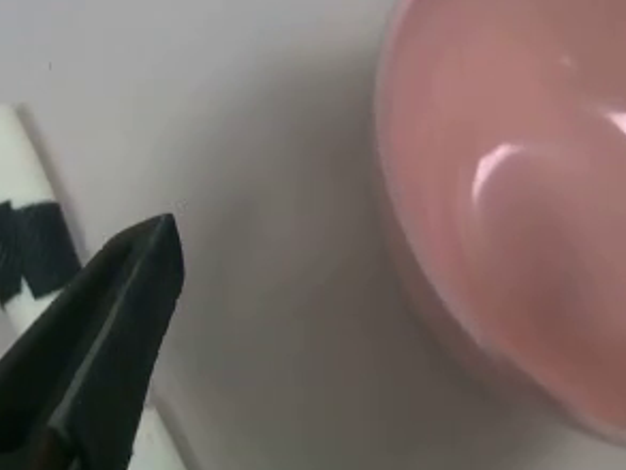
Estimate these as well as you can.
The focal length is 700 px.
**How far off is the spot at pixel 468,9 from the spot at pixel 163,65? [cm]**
It comes to 10.0 centimetres.

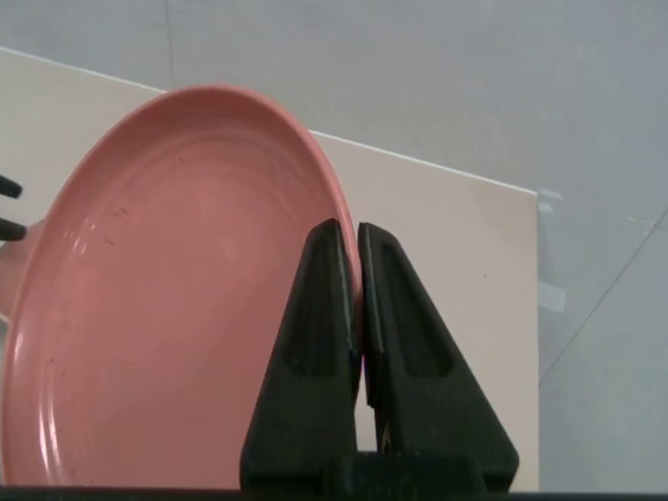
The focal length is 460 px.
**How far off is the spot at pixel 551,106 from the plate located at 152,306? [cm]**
It comes to 58.9 centimetres.

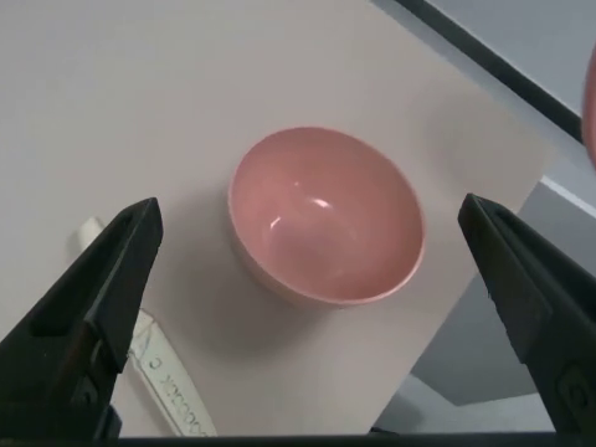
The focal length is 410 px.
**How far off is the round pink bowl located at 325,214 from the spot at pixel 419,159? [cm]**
It comes to 13.9 centimetres.

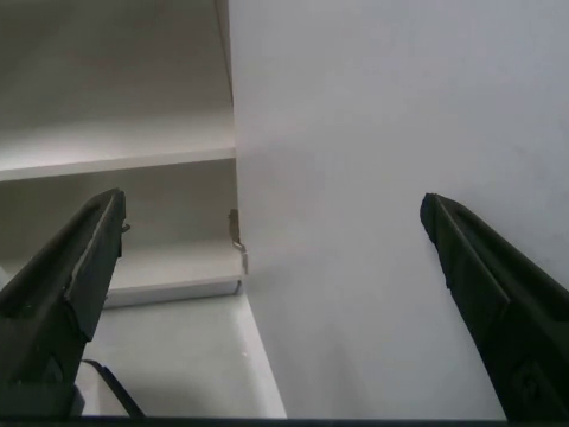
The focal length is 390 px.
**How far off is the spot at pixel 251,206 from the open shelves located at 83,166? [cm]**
It comes to 20.4 centimetres.

